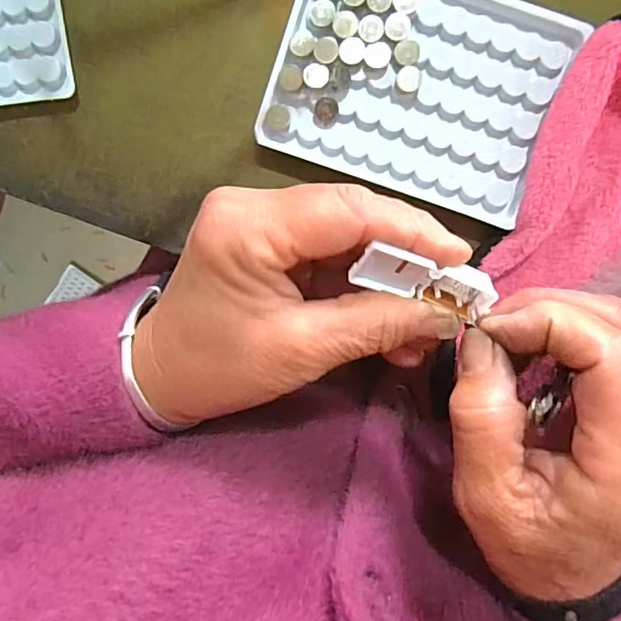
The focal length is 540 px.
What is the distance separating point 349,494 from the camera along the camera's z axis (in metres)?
0.234

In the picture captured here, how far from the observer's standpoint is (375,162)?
0.812 ft

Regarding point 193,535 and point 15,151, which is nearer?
point 193,535

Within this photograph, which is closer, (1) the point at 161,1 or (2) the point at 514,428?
(2) the point at 514,428

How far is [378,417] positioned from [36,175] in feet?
0.700

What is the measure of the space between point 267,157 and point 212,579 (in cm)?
18.1

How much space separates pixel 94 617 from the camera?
15.7 centimetres

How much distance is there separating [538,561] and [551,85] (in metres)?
0.195

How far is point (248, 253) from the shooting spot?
0.175 meters

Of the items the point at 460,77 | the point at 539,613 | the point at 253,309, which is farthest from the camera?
the point at 460,77

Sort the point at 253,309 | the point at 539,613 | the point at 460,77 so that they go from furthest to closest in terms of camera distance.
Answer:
the point at 460,77
the point at 539,613
the point at 253,309

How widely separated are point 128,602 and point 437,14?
0.833 feet

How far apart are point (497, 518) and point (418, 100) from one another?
0.575 ft

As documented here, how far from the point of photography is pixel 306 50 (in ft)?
0.762

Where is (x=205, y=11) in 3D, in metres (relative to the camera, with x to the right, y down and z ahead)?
(-0.050, -0.142, 0.244)

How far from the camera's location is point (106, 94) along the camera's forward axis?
0.253 meters

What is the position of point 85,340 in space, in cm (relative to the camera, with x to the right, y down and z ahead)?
(-9.0, 1.1, 21.3)

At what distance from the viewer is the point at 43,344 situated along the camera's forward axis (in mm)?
216

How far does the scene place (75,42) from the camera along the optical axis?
0.809 feet

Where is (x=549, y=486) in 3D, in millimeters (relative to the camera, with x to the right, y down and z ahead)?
(84, 61, 197)

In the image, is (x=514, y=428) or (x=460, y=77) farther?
(x=460, y=77)

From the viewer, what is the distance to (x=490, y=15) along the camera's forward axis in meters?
0.232

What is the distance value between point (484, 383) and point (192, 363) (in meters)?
0.105
